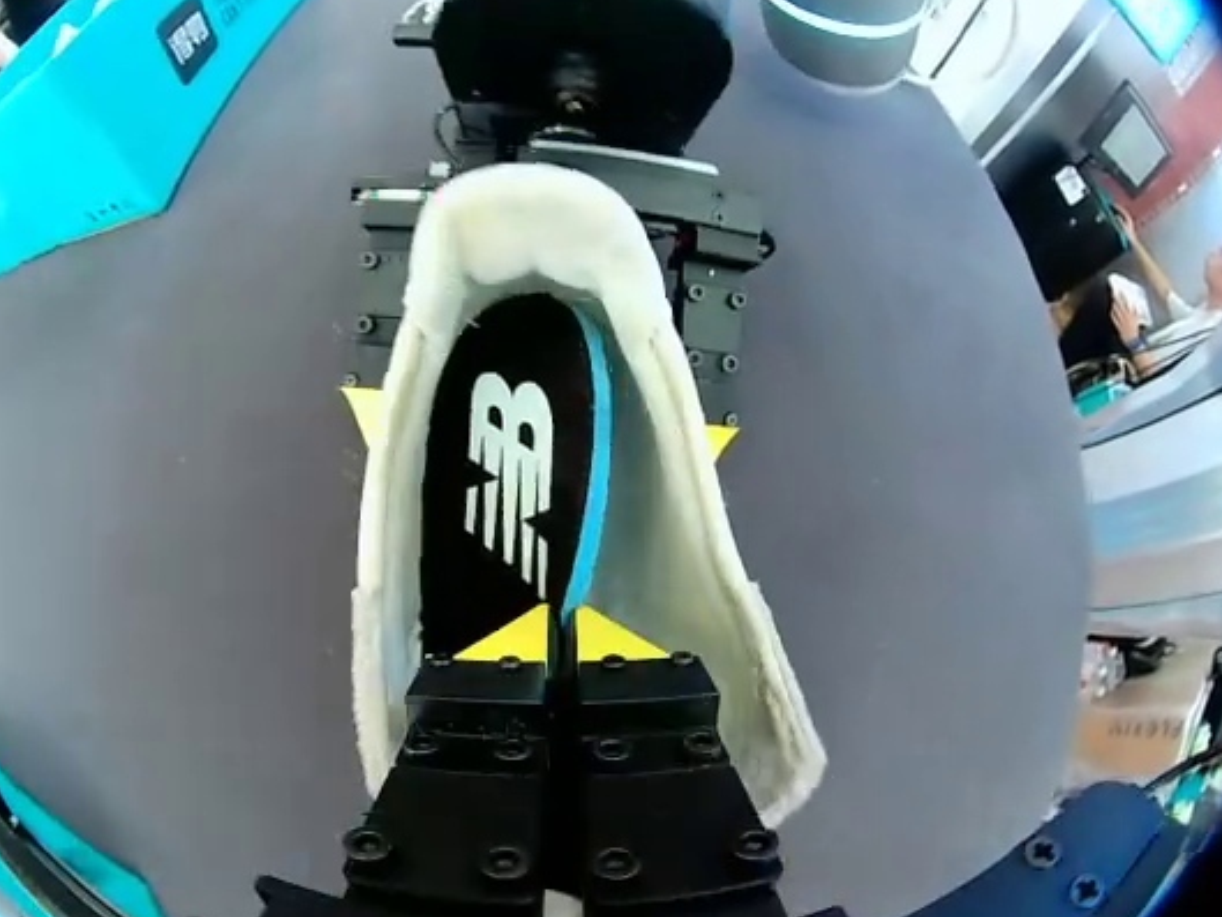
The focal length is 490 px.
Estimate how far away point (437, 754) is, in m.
0.065
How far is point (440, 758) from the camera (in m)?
0.065
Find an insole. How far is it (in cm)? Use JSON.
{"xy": [513, 500], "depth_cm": 12.3}
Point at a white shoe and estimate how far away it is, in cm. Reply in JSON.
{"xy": [504, 234], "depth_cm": 8.4}
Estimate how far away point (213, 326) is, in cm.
18.7
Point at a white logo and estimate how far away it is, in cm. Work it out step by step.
Pixel: (509, 421)
Opposite edges: (483, 484), (548, 487)
Size in the image = √((548 - 483)² + (487 - 484)²) = 65 px
Physical size ≈ 1.7 cm
Depth = focal length × physical size / size in the image = 490 × 1.7 / 65 = 12.8 cm
